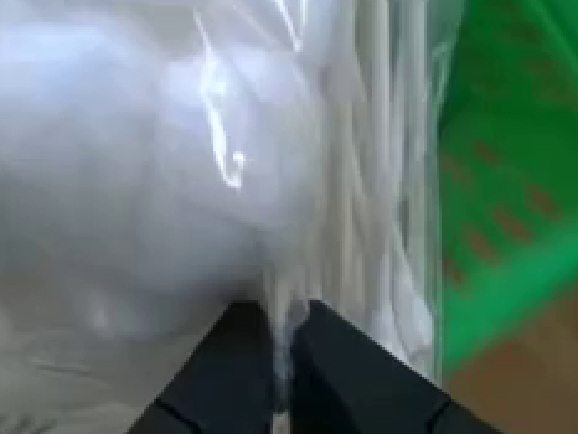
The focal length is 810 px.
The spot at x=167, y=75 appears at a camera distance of 3.9 inches.
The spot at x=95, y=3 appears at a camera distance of 3.9 inches.
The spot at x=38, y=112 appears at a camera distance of 3.7 inches.
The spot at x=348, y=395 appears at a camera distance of 3.0 inches.
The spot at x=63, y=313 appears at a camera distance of 4.1 inches.
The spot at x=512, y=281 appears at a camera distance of 5.8 inches.
